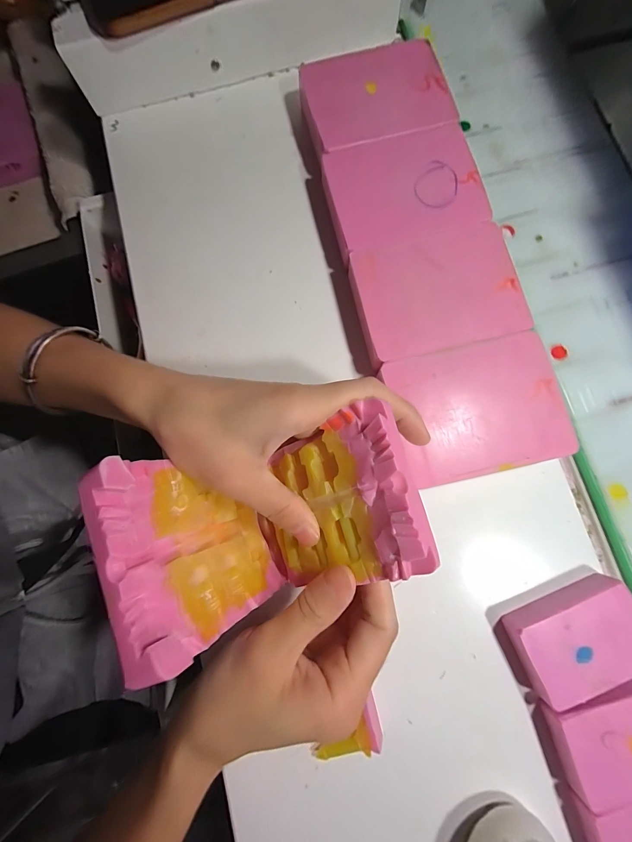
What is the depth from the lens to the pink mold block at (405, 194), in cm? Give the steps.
Edges: (328, 209), (475, 163)
Real size across the line of sight ~ 10.6 cm
Apparent size = sqrt((475 - 328)**2 + (209 - 163)**2) = 154 px
Focal length ~ 330 px
Depth = focal length * real size / apparent size = 330 * 10.6 / 154 = 22.7 cm
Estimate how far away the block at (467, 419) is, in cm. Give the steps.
Edges: (405, 444), (566, 407)
Real size across the line of sight ~ 10.2 cm
Apparent size = sqrt((566 - 405)**2 + (444 - 407)**2) = 165 px
Depth = focal length * real size / apparent size = 330 * 10.2 / 165 = 20.4 cm
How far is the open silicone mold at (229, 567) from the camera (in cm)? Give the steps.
Edges: (100, 582), (423, 503)
Real size across the line of sight ~ 15.9 cm
Apparent size = sqrt((423 - 100)**2 + (582 - 503)**2) = 333 px
Depth = focal length * real size / apparent size = 330 * 15.9 / 333 = 15.8 cm
